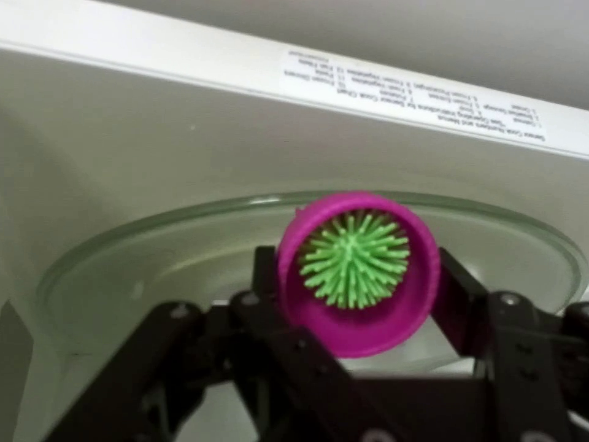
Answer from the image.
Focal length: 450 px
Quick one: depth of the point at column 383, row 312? 171 millimeters
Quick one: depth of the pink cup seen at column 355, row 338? 168 millimeters
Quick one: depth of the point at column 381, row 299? 173 millimeters
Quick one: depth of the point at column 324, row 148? 197 millimeters
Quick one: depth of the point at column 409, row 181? 220 millimeters
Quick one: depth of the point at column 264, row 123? 182 millimeters
